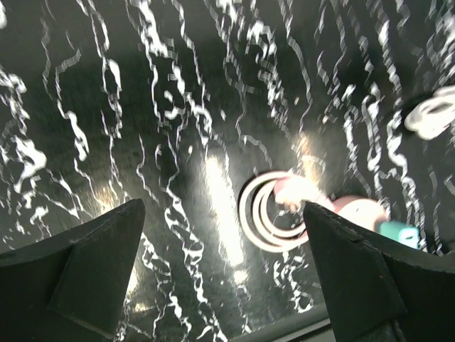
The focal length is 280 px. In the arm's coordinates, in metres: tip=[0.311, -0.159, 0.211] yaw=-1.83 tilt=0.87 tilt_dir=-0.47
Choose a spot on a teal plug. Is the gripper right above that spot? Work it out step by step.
Teal plug: pixel (405, 234)
Going straight down, the gripper lands at: (186, 185)
Offset right in the picture ≈ 0.257 m
Offset up in the picture ≈ -0.056 m
Picture right, in the arm's axes = (cos(yaw), sin(yaw)) = (cos(-1.83), sin(-1.83)) = (-0.256, -0.967)
Picture up, in the arm's axes = (-sin(yaw), cos(yaw)) = (0.967, -0.256)
Move = offset right · picture right + offset up · picture up = 0.257 · (-0.256, -0.967) + (-0.056) · (0.967, -0.256) = (-0.120, -0.234) m
Goal = tip + move = (0.311, -0.159) + (-0.120, -0.234) = (0.191, -0.393) m
Distance to move = √((-0.120)² + (-0.234)²) = 0.263 m
Lined up (within 0.02 m)? 0.263 ≥ 0.02, so no
